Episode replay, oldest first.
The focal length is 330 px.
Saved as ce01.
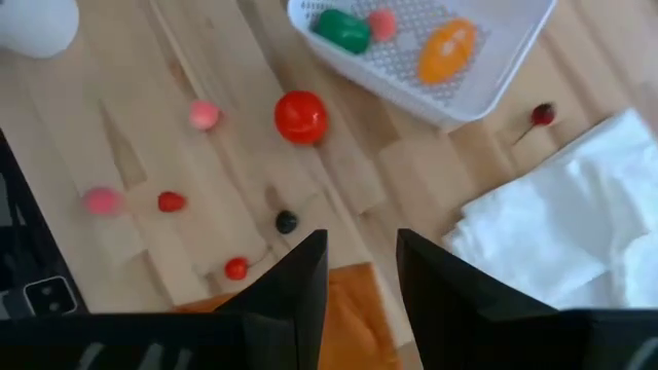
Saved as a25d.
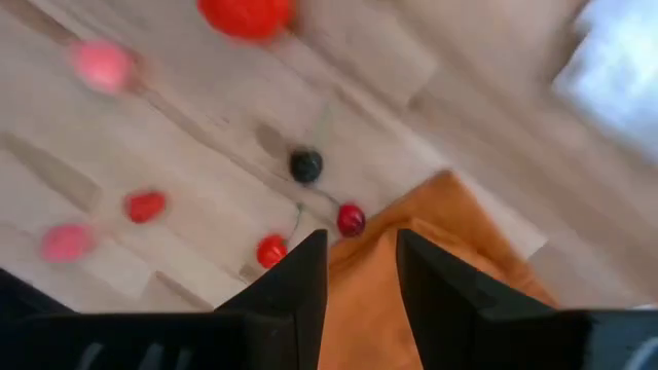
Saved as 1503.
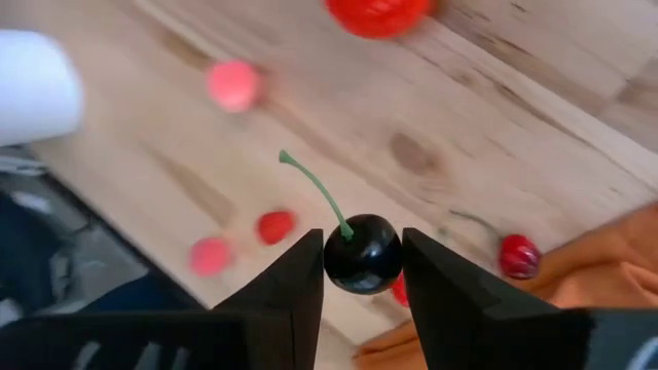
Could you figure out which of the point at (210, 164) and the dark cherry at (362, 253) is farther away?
The point at (210, 164).

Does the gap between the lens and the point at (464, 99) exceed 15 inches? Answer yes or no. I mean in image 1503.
No.

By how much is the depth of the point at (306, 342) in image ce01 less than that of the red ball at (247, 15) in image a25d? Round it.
4 inches.

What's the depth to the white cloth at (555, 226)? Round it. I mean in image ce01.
13 inches.

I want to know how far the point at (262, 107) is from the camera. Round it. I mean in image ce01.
14 inches.

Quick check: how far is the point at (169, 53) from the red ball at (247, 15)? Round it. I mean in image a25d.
3 inches.

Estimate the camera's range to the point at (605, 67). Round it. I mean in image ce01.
14 inches.

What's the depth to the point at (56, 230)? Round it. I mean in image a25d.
11 inches.

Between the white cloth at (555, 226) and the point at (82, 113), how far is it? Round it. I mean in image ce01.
21 inches.

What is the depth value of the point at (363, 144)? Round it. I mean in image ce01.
14 inches.

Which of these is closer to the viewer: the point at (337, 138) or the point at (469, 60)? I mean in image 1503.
The point at (469, 60).

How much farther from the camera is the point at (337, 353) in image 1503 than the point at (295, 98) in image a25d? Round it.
2 inches.

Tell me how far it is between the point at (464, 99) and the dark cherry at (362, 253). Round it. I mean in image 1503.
4 inches.

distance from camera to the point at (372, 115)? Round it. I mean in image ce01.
14 inches.

